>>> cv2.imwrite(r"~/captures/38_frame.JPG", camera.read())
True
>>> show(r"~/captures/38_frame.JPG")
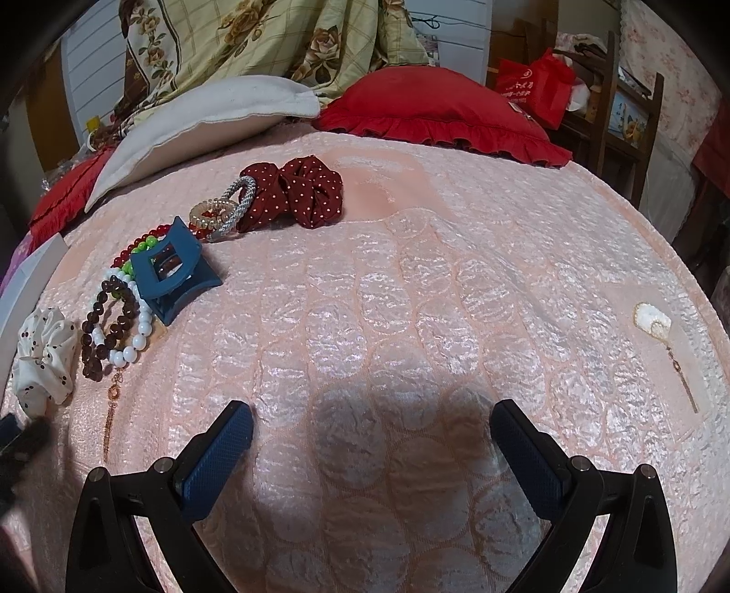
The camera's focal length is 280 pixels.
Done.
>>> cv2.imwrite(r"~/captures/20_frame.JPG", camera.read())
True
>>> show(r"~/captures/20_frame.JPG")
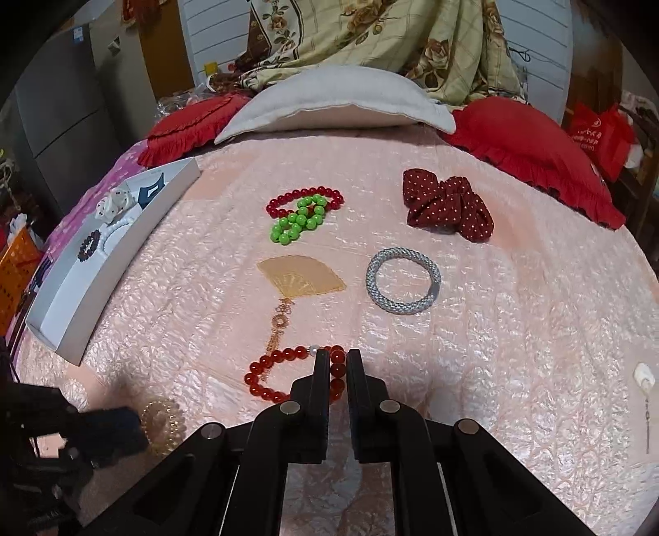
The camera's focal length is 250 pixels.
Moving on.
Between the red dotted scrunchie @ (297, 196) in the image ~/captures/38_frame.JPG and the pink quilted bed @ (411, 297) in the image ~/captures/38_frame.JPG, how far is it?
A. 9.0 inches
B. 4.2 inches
B.
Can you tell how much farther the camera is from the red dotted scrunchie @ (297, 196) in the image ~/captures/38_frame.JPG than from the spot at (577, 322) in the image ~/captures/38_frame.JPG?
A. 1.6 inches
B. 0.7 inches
A.
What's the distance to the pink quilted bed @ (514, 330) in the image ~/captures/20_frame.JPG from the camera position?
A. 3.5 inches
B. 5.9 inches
B.
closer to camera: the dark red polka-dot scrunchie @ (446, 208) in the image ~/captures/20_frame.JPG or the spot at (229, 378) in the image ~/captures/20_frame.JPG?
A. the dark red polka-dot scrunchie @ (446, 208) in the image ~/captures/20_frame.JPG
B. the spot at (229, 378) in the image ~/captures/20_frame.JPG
B.
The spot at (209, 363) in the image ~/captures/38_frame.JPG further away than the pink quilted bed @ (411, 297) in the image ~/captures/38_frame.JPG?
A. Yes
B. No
B.
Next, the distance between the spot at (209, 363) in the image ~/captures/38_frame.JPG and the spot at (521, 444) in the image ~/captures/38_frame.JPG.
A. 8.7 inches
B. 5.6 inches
B.
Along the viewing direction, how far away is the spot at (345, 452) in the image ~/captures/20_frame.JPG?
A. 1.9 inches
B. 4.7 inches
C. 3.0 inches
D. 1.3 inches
B.
